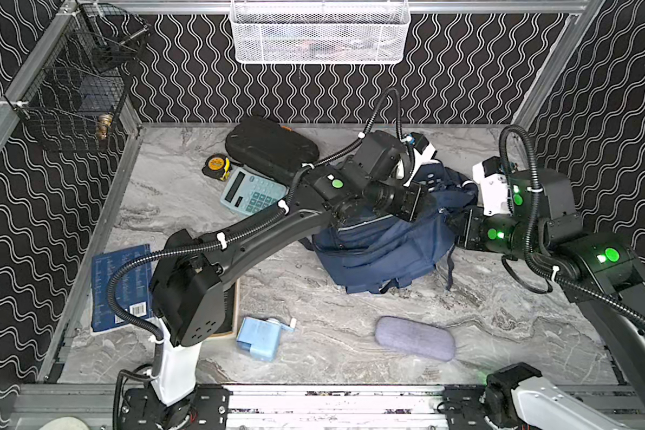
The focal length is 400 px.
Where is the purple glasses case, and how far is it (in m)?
(429, 340), 0.810 m
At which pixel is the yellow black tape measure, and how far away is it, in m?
(219, 166), 1.090 m
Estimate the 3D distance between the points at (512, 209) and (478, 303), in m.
0.443
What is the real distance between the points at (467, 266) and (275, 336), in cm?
47.2
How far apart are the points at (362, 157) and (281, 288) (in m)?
0.444
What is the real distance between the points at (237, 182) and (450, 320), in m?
0.600
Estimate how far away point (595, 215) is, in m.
0.927
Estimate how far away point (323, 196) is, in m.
0.564
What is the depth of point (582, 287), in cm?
43.5
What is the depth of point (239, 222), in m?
0.526
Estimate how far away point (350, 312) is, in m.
0.878
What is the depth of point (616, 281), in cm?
43.7
